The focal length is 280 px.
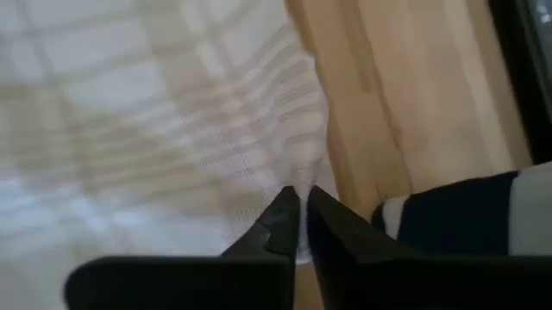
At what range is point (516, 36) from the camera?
9.49 inches

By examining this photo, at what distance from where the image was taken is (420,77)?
20.6 centimetres

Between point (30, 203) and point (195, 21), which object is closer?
point (30, 203)

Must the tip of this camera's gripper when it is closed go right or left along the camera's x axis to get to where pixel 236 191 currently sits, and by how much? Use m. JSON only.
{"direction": "left", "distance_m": 0.031}

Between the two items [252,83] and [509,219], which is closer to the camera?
[509,219]

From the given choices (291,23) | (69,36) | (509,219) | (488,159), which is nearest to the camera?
(509,219)

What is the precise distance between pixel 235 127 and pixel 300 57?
5.9 centimetres

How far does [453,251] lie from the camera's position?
0.385 ft

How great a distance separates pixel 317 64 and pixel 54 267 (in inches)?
6.76

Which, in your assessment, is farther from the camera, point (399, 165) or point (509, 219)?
point (399, 165)

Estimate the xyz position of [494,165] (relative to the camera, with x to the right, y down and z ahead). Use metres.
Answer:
(0.178, 0.008, 0.225)

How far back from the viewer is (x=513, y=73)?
0.798 feet

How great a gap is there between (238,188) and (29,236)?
0.093 meters

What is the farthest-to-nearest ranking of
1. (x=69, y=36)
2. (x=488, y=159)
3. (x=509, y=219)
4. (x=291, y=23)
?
(x=488, y=159) > (x=291, y=23) > (x=69, y=36) > (x=509, y=219)

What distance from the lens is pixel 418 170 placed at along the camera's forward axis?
0.197 m

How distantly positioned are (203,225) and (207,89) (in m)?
0.071

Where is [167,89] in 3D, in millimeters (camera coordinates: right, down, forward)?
(-56, -34, 143)

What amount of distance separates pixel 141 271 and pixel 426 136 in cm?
21.3

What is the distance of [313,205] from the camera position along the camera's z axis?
0.295 feet

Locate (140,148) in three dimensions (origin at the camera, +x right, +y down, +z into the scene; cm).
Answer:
(-6.6, -0.4, 13.7)

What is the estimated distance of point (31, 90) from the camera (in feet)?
0.405

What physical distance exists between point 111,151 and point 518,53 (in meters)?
0.322

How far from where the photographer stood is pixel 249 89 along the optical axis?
0.155 meters

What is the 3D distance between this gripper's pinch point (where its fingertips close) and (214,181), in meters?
0.057

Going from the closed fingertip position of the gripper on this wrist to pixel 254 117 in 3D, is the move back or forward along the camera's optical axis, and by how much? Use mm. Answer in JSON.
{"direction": "forward", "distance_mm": 44}

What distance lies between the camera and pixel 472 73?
22.6 centimetres

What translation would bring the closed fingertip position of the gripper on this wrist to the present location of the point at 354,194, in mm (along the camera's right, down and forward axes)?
(40, 6, 68)
